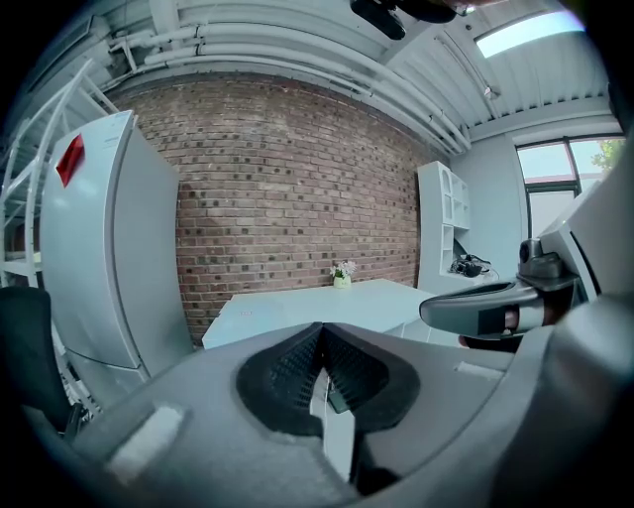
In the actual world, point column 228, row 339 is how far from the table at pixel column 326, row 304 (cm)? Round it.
Around 52 cm
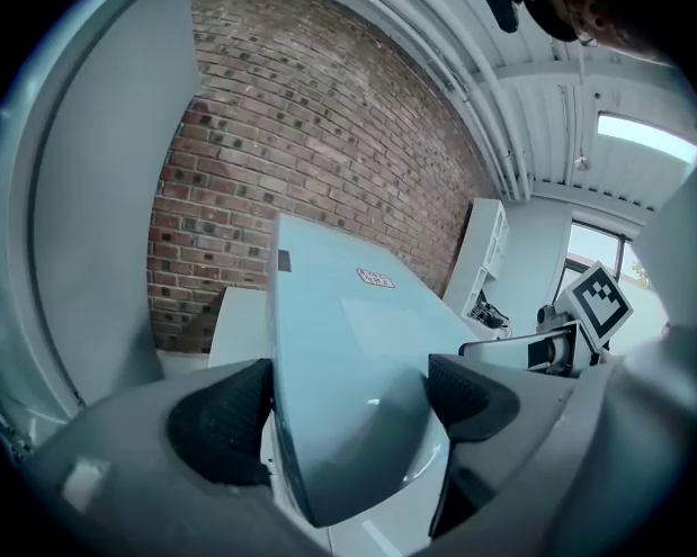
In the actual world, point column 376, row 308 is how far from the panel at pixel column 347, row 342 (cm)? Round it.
Around 4 cm
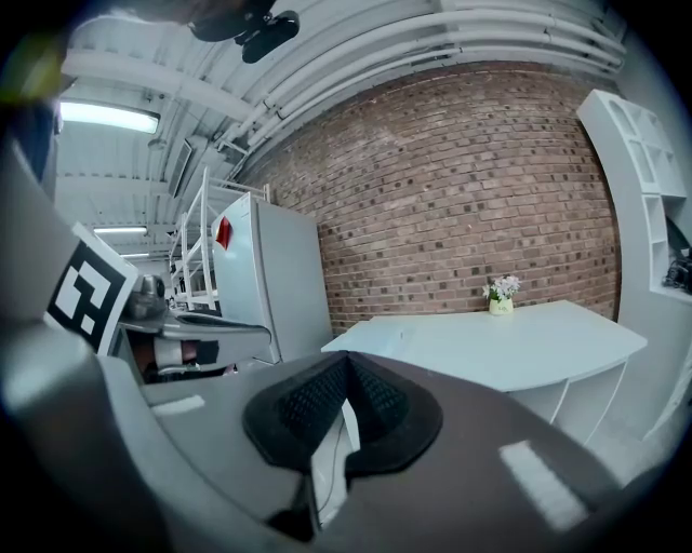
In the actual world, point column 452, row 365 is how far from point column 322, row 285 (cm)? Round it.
Around 89 cm
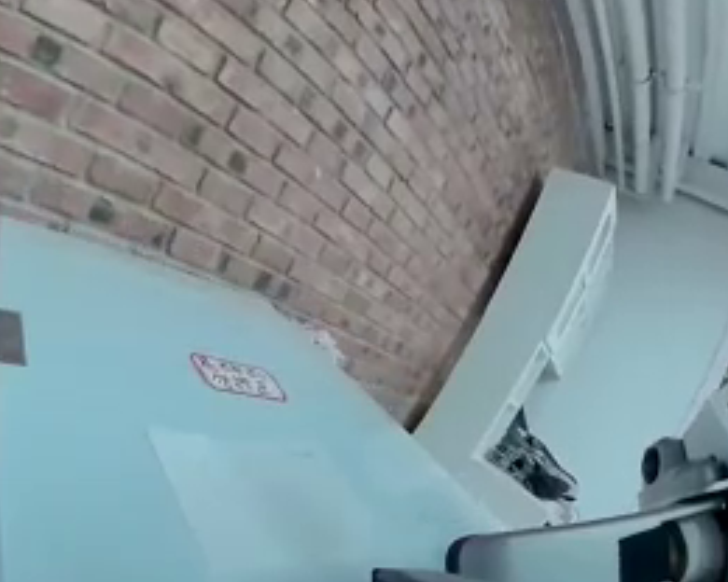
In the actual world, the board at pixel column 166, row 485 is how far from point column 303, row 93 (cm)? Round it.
Around 81 cm
